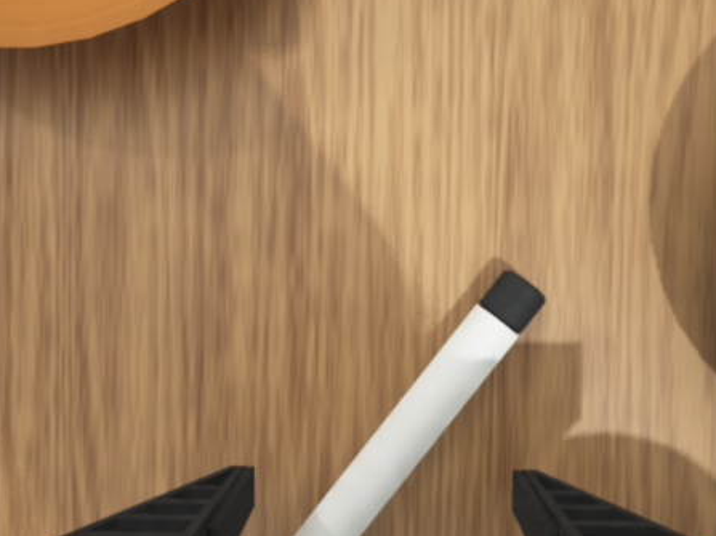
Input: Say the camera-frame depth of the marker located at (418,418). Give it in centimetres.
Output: around 14cm
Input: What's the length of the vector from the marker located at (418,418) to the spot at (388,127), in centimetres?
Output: around 7cm
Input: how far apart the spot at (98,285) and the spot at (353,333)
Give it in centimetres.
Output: around 7cm
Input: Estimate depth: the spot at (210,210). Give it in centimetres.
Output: around 15cm
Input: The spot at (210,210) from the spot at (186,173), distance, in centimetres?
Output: around 1cm
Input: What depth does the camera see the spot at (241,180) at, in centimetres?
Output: around 15cm
